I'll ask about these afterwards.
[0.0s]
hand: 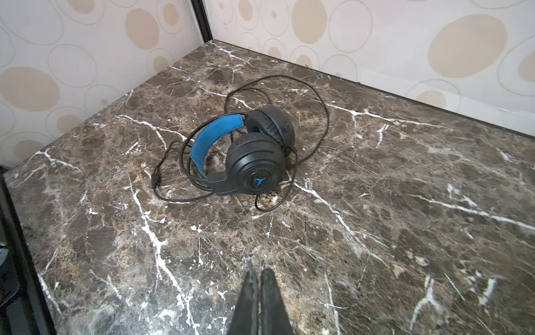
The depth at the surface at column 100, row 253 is 336 mm.
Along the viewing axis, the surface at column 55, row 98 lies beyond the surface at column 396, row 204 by 200 mm.
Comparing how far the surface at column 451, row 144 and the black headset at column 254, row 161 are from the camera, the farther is the surface at column 451, row 144.
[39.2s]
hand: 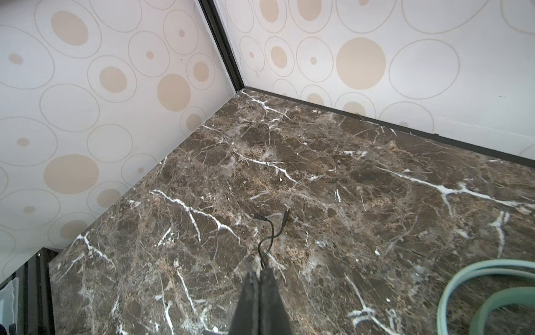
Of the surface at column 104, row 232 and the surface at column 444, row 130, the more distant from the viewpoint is the surface at column 104, row 232.
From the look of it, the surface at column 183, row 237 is 413 mm from the camera.
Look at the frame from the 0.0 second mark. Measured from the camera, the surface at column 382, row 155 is 388 mm away.
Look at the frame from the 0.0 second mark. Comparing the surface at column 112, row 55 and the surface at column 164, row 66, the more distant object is the surface at column 164, row 66.
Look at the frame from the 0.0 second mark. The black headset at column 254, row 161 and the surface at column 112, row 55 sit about 624 mm from each other.
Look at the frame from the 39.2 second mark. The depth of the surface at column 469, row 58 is 319 mm.
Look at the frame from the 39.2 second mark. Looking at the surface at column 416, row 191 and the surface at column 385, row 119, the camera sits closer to the surface at column 416, row 191.
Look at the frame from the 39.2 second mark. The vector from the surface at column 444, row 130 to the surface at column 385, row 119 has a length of 108 mm.
